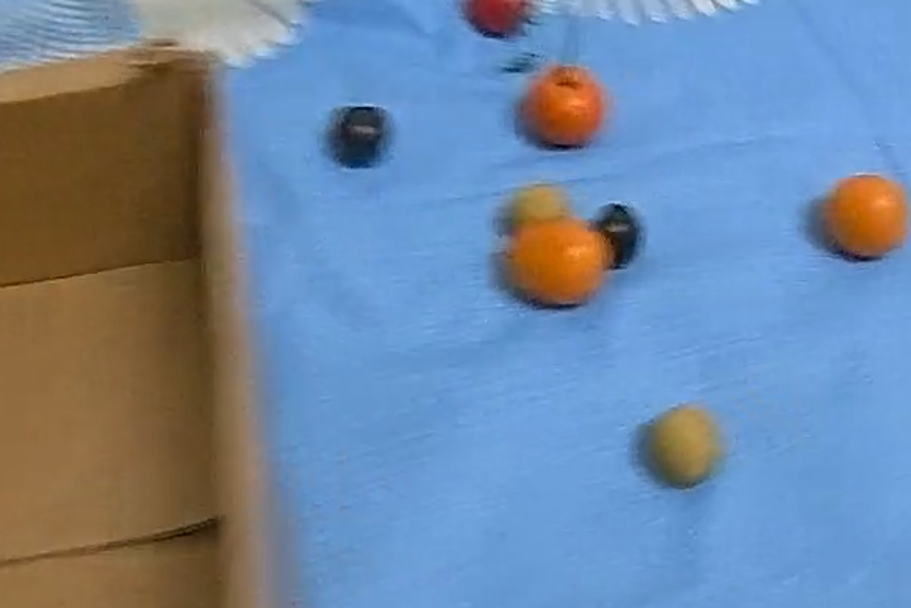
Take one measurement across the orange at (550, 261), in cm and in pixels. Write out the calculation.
True span: about 4.4 cm
Opposite edges: (505, 261), (611, 261)
Span in pixels = 611 - 505 = 106 px
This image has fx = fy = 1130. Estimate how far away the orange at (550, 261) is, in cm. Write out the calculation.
Distance = focal length * true span / span in pixels = 1130 * 4.4 / 106 = 46.9 cm
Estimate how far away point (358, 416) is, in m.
0.440
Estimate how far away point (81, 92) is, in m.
0.369
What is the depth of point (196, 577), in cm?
37.2
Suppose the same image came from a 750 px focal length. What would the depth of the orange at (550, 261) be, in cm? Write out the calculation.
Distance = focal length * true span / span in pixels = 750 * 4.4 / 106 = 31.1 cm
